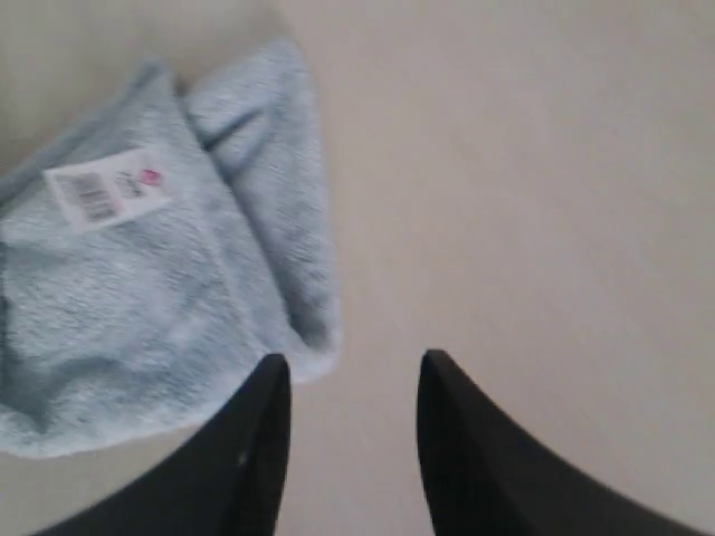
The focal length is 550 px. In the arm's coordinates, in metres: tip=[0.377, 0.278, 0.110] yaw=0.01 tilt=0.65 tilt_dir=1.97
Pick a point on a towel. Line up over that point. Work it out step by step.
Towel: at (146, 280)
Spot straight below the gripper: (421, 386)
Gap right in the picture: about -0.111 m
Gap up in the picture: about 0.041 m
Picture right, in the arm's axes = (cos(yaw), sin(yaw)) = (cos(0.01), sin(0.01)) = (1.000, 0.010)
Picture up, in the arm's axes = (-sin(yaw), cos(yaw)) = (-0.010, 1.000)
Move = gap right * picture right + gap up * picture up = -0.111 * (1.000, 0.010) + 0.041 * (-0.010, 1.000) = (-0.111, 0.040) m
New position = tip + move = (0.377, 0.278) + (-0.111, 0.040) = (0.266, 0.318) m
Length of the move = sqrt((-0.111)^2 + 0.040^2) = 0.118 m
Lined up to begin with (within 0.02 m)? 0.118 >= 0.02, so no
